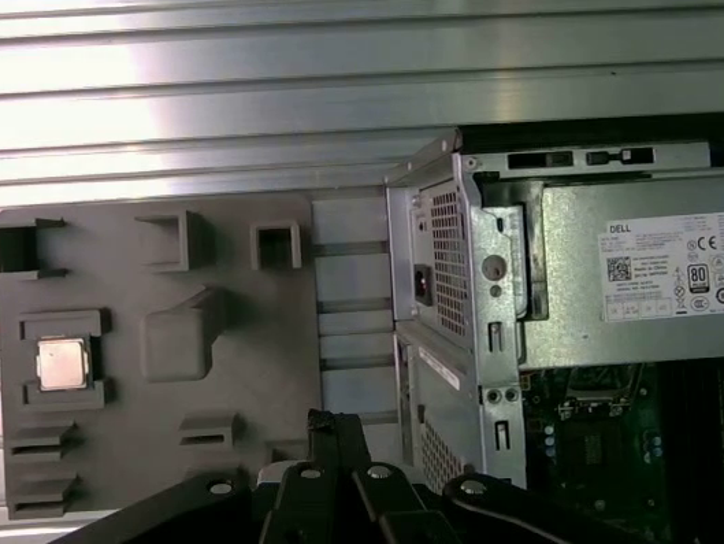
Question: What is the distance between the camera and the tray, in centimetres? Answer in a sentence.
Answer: The image puts the tray at a depth of 37.2 centimeters.

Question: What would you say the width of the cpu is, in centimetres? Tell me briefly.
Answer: Width-wise, the cpu comes in at 3.5 centimeters.

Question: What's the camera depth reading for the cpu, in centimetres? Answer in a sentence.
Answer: The range from the camera to the cpu is 35.6 centimeters.

